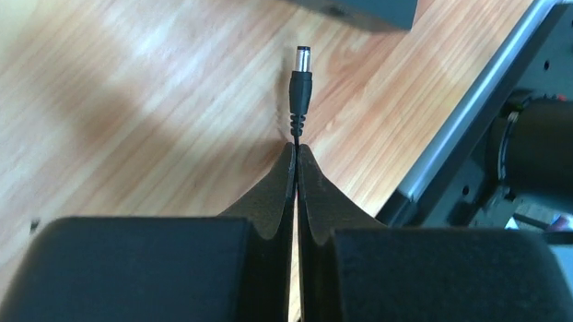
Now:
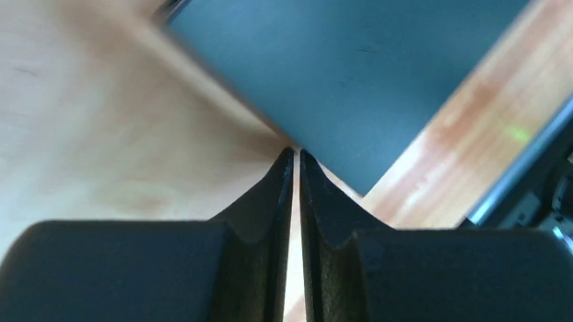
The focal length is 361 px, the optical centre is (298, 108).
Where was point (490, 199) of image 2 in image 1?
[425, 168]
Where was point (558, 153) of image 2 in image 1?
[496, 112]
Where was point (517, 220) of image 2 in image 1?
[461, 195]
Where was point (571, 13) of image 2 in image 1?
out of view
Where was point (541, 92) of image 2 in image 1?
[462, 37]
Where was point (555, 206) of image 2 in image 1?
[501, 175]
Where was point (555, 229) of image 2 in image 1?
[512, 219]
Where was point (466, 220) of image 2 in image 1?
[401, 194]
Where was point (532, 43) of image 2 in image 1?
out of view
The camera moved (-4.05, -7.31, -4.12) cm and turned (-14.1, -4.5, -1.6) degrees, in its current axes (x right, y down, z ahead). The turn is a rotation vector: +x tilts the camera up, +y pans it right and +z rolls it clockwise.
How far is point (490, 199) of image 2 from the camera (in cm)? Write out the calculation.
Same point in image 1: (425, 168)
Lens distortion: small
Corrected for the turn = (425, 168) rotated by (14.1, 4.5, 1.6) degrees = (456, 83)
Parallax in y = 83 − 199 = -116 px
Pixels from centre = 83 − 108 = -25 px
Depth = (focal length × move down − pixels from centre × move ahead) ÷ parallax = (361 × (-7.31) − (-25) × (-4.12)) ÷ (-116) = (-2638.91 − 103) ÷ (-116) = -2741.91 ÷ (-116) = 23.6 cm
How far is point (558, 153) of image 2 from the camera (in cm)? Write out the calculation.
Same point in image 1: (496, 112)
Lens distortion: small
Corrected for the turn = (496, 112) rotated by (14.1, 4.5, 1.6) degrees = (542, 26)
Parallax in y = 26 − 153 = -127 px
Pixels from centre = 26 − 108 = -82 px
Depth = (focal length × move down − pixels from centre × move ahead) ÷ parallax = (361 × (-7.31) − (-82) × (-4.12)) ÷ (-127) = (-2638.91 − 337.84) ÷ (-127) = -2976.75 ÷ (-127) = 23.4 cm
